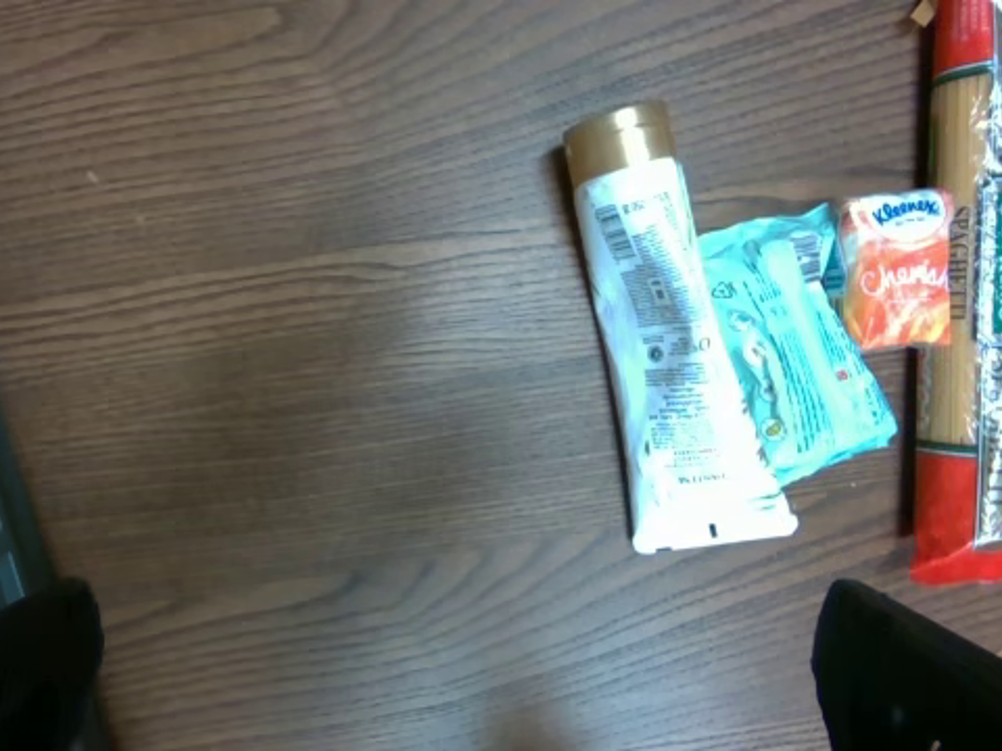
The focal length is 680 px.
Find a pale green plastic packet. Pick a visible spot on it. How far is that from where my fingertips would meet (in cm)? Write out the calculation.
Where the fingertips would meet: pixel (438, 617), depth ≈ 9.5 cm
Pale green plastic packet: pixel (821, 409), depth ≈ 31.7 cm
Forward = object depth - fingertip depth = 31.7 - 9.5 = 22.2 cm
Right of the fingertips ≈ 17.8 cm
Down from the fingertips ≈ -1.8 cm
Total distance = √(forward² + right² + down²) = √(22.2² + 17.8² + (-1.8)²) = 28.5 cm
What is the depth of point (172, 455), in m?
0.343
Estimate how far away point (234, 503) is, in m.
0.346
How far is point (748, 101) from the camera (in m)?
0.336
